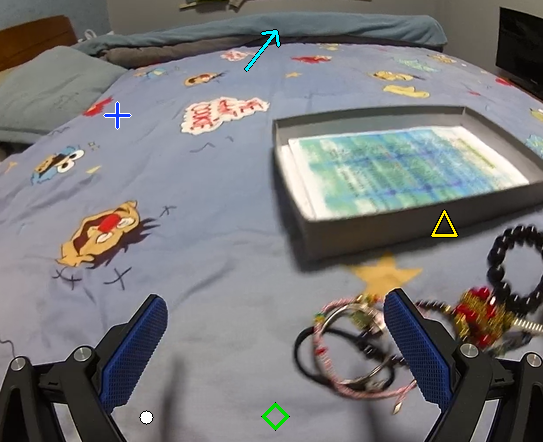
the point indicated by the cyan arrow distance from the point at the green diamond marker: 126.1 centimeters
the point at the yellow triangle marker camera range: 17.2 centimeters
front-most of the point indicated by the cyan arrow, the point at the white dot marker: The point at the white dot marker
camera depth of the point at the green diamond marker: 11.9 centimeters
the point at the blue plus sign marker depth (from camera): 48.9 centimeters
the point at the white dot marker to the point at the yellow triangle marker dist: 24.0 centimeters
